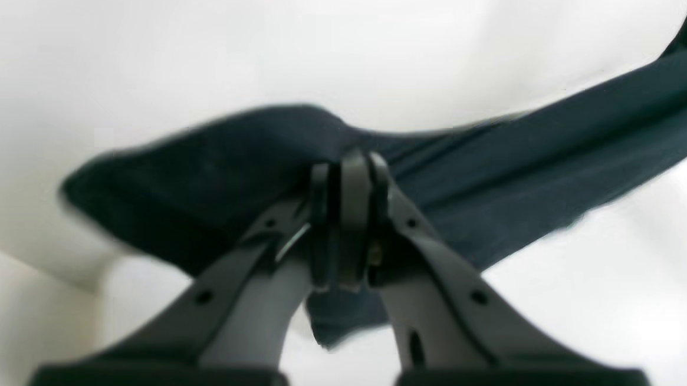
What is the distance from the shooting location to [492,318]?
0.06 meters

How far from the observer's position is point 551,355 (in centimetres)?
5.2

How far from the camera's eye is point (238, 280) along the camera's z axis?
0.226ft

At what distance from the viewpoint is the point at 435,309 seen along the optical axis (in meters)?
0.07

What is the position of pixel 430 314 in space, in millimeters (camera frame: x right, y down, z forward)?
(19, 27, 70)

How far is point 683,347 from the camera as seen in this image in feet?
1.33

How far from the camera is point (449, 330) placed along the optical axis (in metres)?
0.06

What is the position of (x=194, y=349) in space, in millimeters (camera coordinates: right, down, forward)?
(-24, 26, 53)

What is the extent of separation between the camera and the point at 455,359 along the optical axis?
2.37 inches

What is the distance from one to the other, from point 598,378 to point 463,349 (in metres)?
0.02

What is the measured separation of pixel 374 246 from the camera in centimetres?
10.2

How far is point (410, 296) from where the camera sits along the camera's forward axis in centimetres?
8.3

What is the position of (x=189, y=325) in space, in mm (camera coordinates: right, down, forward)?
(-28, 24, 58)

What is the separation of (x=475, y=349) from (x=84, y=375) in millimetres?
57
